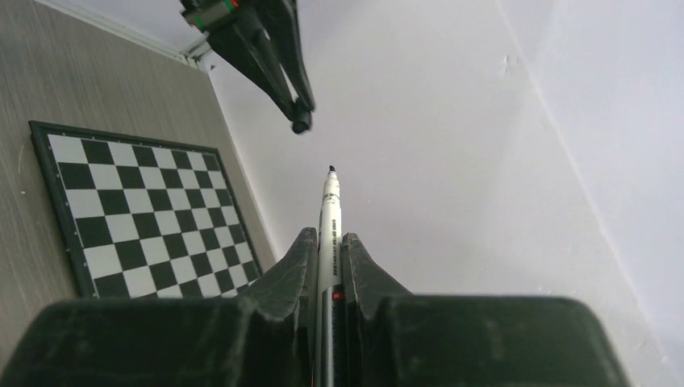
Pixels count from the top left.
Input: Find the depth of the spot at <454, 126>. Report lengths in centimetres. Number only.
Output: 64.7
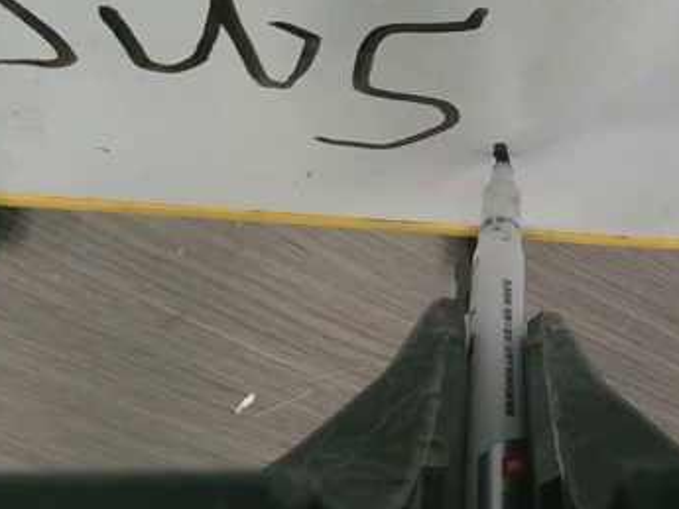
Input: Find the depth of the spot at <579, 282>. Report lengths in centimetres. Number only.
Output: 26.7
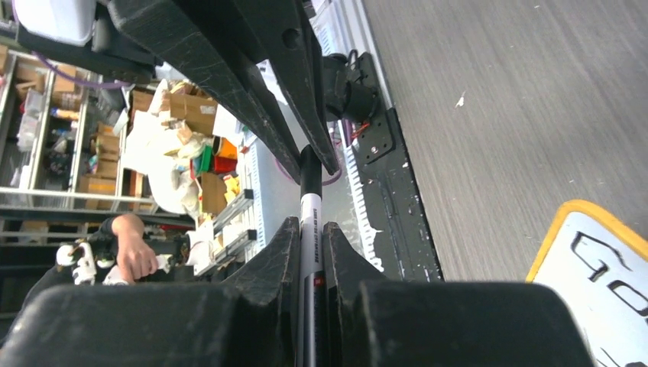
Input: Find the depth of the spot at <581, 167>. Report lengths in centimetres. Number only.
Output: 32.3
